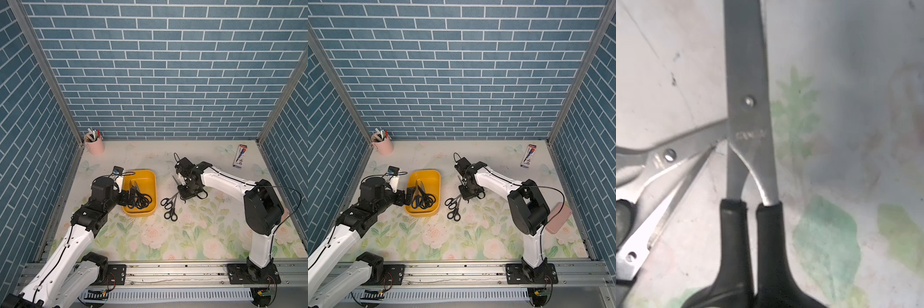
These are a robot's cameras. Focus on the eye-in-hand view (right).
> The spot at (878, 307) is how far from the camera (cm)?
15.0
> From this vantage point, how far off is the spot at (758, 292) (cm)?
8.7
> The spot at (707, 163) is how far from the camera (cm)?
13.2
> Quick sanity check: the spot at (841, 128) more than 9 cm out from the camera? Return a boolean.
True
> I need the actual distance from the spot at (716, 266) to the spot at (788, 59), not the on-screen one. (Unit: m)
0.097
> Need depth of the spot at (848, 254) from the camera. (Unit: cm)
14.3
